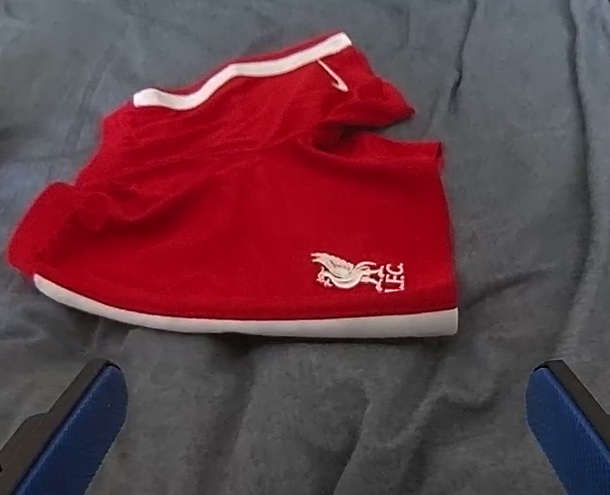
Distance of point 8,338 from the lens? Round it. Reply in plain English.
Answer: That's 0.26 metres.
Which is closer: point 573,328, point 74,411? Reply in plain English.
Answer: Should be point 74,411.
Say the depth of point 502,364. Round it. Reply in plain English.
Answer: Roughly 0.22 metres.
